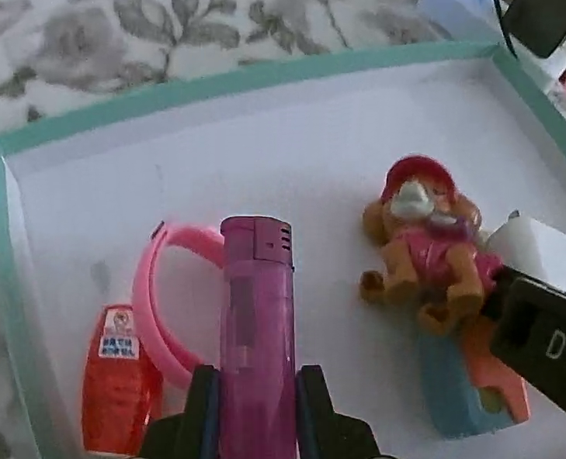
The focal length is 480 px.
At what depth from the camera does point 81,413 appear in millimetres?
138

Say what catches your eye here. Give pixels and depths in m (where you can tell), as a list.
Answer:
- small red bottle (119, 384): 0.141 m
- purple lighter (256, 338): 0.120 m
- pink watch band (169, 284)

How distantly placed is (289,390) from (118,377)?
0.060 meters

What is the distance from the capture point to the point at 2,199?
0.540ft

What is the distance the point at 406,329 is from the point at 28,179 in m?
0.177

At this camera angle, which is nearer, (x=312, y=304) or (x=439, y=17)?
(x=312, y=304)

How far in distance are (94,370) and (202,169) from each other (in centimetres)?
10.2

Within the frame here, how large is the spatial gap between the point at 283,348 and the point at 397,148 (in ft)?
0.487

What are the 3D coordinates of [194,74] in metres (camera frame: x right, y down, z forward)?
(-0.047, -0.084, 0.245)

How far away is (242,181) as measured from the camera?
21.0cm

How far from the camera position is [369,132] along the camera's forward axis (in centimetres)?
23.8

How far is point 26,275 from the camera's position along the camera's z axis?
0.546ft

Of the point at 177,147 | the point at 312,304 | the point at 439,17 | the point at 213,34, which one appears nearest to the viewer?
the point at 312,304

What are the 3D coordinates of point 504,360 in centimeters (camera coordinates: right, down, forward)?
(4.7, 2.7, 9.0)

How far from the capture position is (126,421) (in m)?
0.136

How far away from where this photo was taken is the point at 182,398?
6.11 inches

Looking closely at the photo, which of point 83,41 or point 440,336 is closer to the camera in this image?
point 440,336

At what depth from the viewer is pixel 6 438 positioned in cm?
14.2
